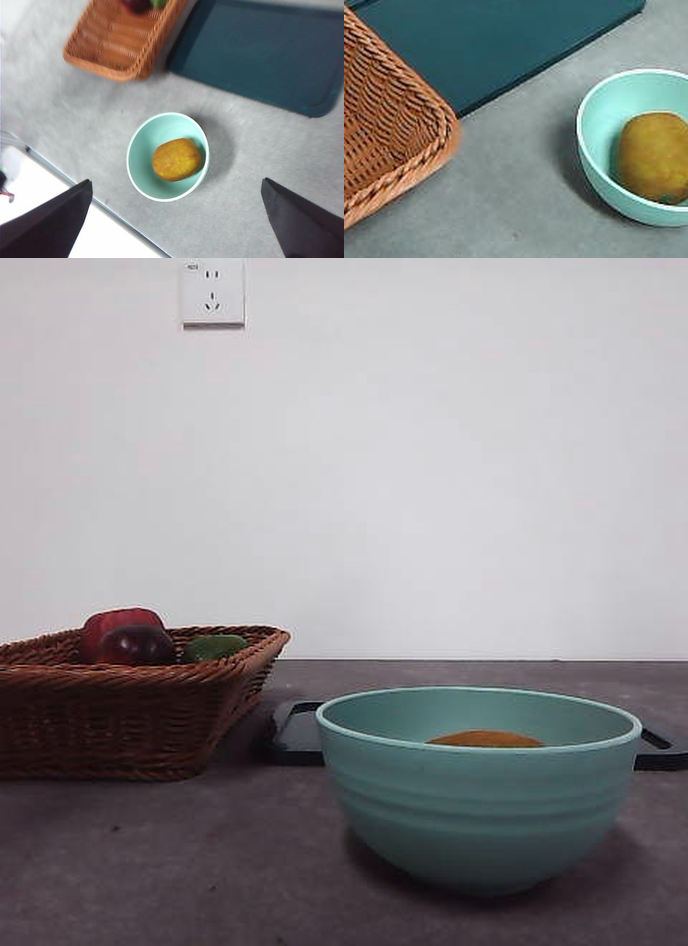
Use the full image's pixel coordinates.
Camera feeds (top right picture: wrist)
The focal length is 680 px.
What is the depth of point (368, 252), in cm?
45.3
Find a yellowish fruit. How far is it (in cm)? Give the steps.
Location: (658, 155)
Edges: (646, 199), (676, 114)
Size in pixels = √((676 - 646)² + (199 - 114)²) = 90 px
Physical size ≈ 6.5 cm
Depth = focal length × physical size / size in pixels = 680 × 6.5 / 90 = 49.1 cm
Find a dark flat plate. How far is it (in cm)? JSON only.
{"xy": [502, 11], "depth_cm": 61.6}
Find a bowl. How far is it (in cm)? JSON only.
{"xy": [598, 117], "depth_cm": 49.6}
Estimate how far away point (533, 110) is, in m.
0.543
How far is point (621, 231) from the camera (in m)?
0.473
